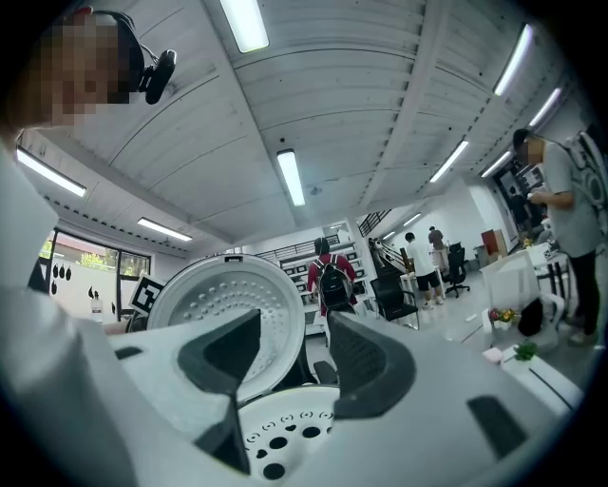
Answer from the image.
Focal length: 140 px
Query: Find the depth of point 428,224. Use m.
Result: Roughly 3.82 m.
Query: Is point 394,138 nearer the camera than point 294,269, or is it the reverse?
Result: Point 394,138.
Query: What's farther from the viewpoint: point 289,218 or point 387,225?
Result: Point 387,225.
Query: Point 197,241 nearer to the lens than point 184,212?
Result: Nope.
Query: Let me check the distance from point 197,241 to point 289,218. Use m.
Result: Roughly 2.66 m.
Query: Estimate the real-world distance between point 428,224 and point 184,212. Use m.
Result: Roughly 6.76 m.
